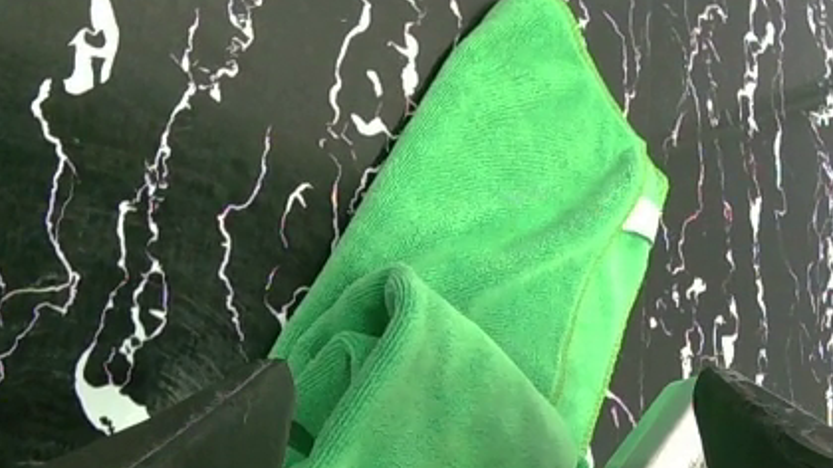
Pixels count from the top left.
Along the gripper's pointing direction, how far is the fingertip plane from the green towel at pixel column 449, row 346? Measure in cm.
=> 7.6 cm
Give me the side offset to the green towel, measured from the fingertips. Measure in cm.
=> left 1.7 cm
